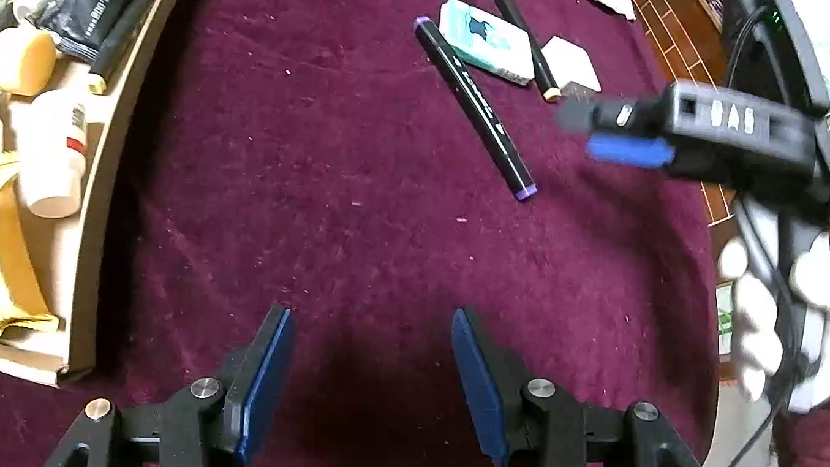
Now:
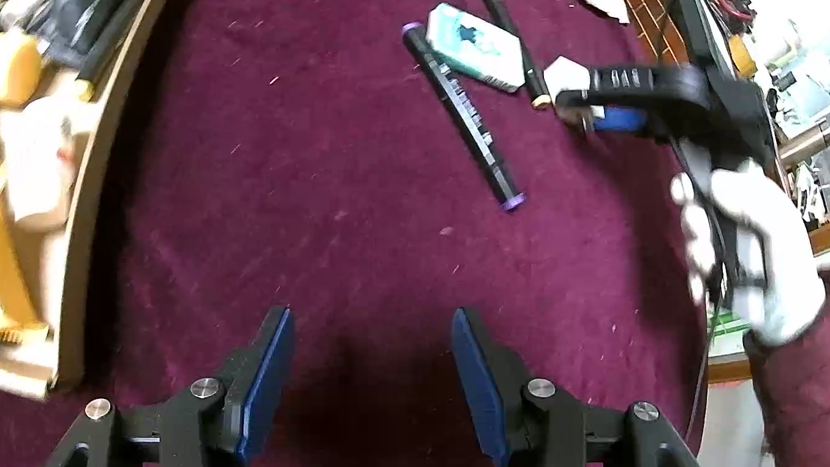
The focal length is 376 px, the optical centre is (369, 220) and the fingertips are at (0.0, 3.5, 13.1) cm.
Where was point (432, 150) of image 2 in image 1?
[446, 141]
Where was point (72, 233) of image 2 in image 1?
[85, 222]
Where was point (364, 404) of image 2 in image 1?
[374, 400]
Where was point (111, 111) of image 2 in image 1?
[126, 100]
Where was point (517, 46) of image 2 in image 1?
[526, 40]
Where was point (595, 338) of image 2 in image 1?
[609, 330]
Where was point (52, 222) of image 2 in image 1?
[65, 211]
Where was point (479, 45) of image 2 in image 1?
[490, 39]
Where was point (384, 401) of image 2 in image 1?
[395, 396]
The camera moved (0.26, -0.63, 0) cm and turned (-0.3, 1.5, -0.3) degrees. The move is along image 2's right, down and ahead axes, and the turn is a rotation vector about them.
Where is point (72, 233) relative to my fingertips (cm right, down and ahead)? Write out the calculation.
Same point in image 1: (85, 222)
Lens distortion: too large to triangulate
Depth by eye: about 12.0 cm
Right of the camera: about -12.3 cm
Down from the camera: about 0.6 cm
From the fingertips = (right, down, depth) - fingertips = (-12.3, 0.6, 12.0) - (0.0, 3.5, 13.1) = (-12.3, -2.9, -1.1) cm
Between the fingers? no
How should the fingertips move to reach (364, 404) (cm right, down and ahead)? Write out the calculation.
Same point in image 1: (374, 400)
Lens distortion: too large to triangulate
Depth by eye: about 16.9 cm
Right of the camera: about -0.3 cm
Down from the camera: about 9.0 cm
From the fingertips = (right, down, depth) - fingertips = (-0.3, 9.0, 16.9) - (0.0, 3.5, 13.1) = (-0.3, 5.5, 3.8) cm
Between the fingers? no
